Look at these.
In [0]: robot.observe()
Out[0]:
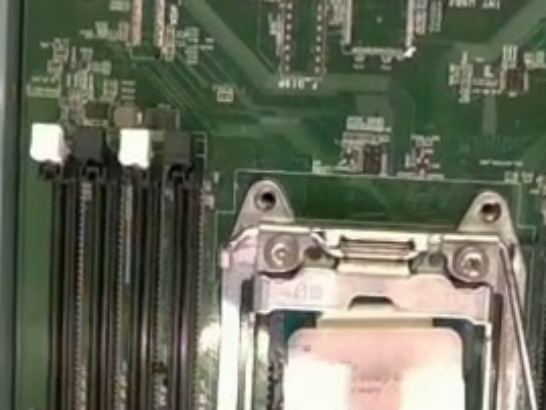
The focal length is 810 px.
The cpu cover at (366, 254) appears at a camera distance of 19.6 cm.
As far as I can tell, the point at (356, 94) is 19.8 cm from the camera.
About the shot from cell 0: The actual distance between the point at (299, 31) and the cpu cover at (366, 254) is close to 5.7 cm.
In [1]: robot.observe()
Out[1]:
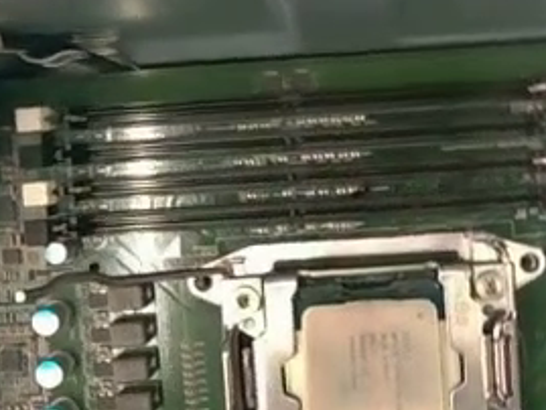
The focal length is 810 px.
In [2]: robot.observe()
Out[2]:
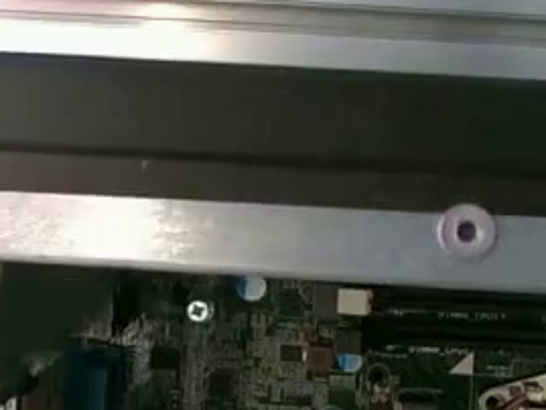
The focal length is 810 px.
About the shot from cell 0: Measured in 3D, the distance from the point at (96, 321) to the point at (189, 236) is 3.2 cm.
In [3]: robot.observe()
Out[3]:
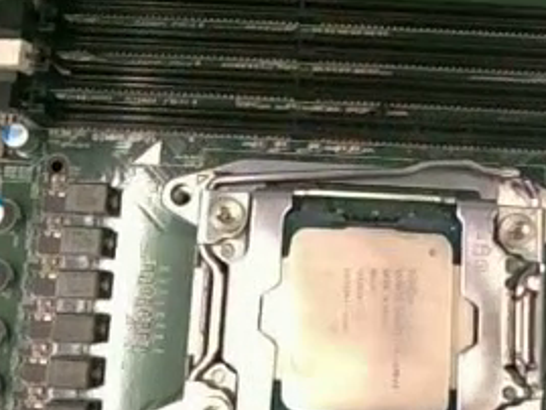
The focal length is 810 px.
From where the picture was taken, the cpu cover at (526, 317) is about 18.6 cm away.
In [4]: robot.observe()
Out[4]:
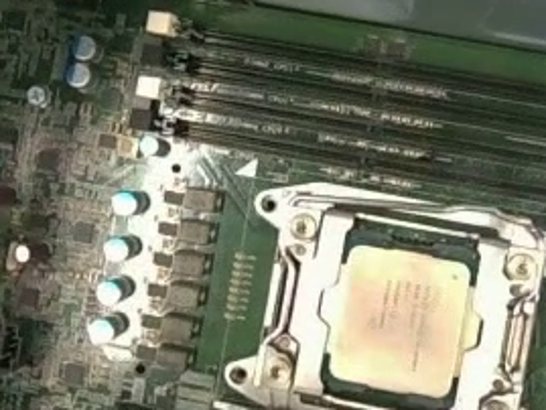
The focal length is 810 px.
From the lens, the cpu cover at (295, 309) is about 25.6 cm away.
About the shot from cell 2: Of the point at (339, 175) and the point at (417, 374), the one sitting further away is the point at (417, 374).
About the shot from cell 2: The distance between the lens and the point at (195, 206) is 7.2 cm.
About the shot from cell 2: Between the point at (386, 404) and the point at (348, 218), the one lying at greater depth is the point at (386, 404).
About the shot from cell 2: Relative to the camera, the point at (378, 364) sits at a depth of 22.1 cm.
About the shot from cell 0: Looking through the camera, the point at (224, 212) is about 20.3 cm away.
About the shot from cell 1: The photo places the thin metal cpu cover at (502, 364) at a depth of 22.5 cm.
